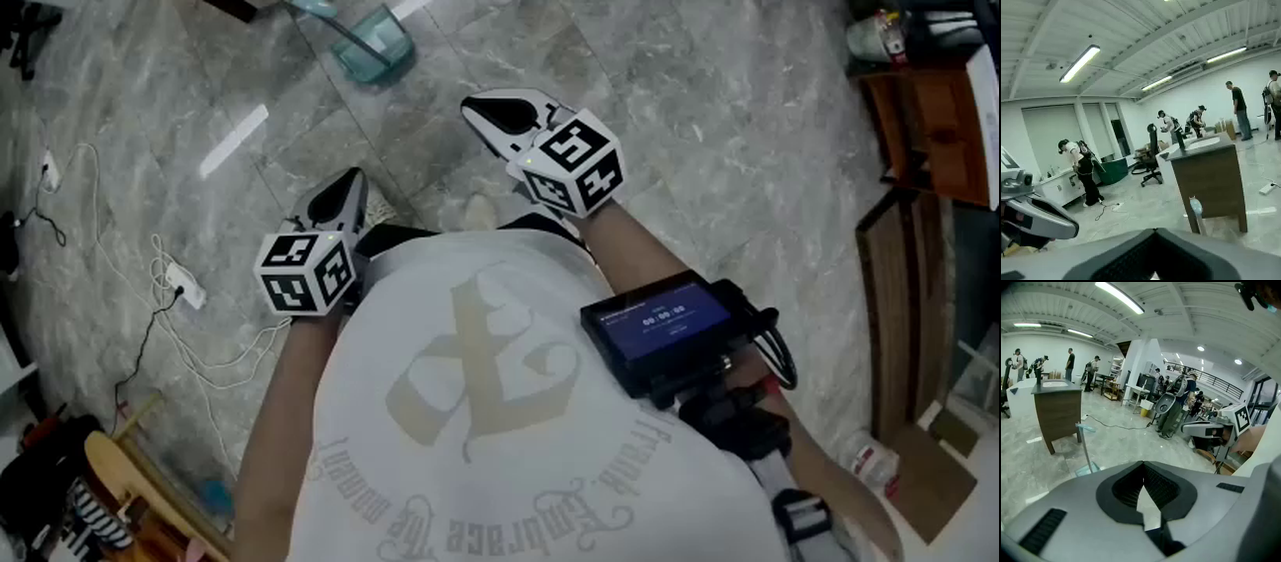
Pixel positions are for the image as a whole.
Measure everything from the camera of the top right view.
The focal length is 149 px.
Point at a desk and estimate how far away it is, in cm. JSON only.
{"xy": [1210, 176], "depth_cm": 99.8}
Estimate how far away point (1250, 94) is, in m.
4.17
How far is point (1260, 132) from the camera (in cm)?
410.6
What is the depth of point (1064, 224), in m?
0.17
